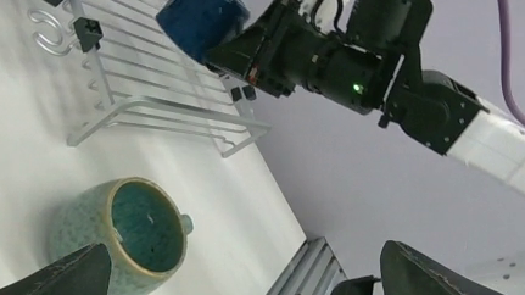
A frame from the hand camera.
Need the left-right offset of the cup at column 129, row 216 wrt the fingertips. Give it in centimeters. About 10.8 centimeters to the left.
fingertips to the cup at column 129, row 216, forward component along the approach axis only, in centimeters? Around 19.3 centimeters to go.
